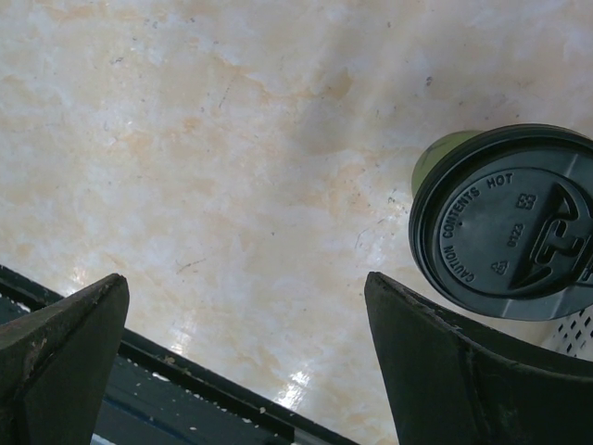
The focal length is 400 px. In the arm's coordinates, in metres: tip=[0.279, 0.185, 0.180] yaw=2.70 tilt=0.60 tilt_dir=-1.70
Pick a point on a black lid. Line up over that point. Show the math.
Black lid: pixel (527, 217)
Where the gripper would land: (295, 189)
Gap right in the image: about 0.110 m
Gap up in the image: about 0.019 m (measured in the arm's xy plane; from this camera angle, the point appears below the landing spot)
Image right, in the arm's axes = (cos(yaw), sin(yaw)) = (cos(2.70), sin(2.70)) = (-0.904, 0.427)
Image up, in the arm's axes = (-sin(yaw), cos(yaw)) = (-0.427, -0.904)
Move = gap right * image right + gap up * image up = 0.110 * (-0.904, 0.427) + 0.019 * (-0.427, -0.904) = (-0.108, 0.030) m
Goal = tip + move = (0.279, 0.185) + (-0.108, 0.030) = (0.171, 0.215) m
Length of the move = sqrt((-0.108)^2 + 0.030^2) = 0.112 m
Lined up already (within 0.02 m)? 0.112 >= 0.02, so no
